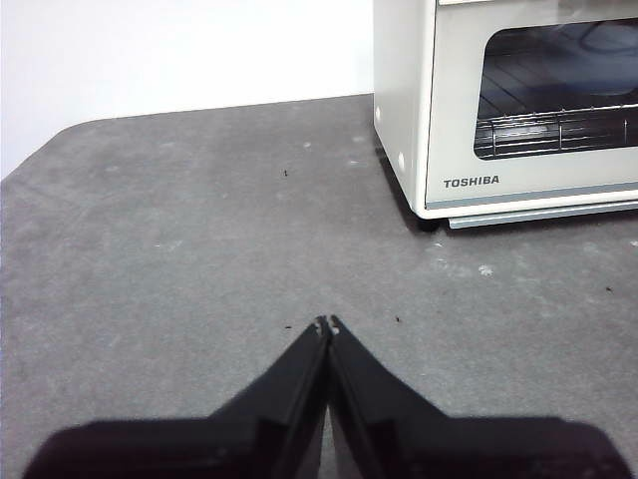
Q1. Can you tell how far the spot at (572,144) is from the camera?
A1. 0.33 m

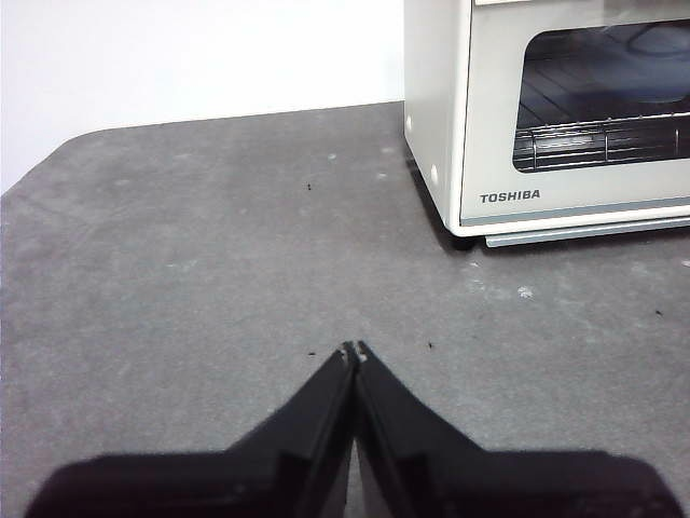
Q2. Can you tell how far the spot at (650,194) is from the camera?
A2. 0.35 m

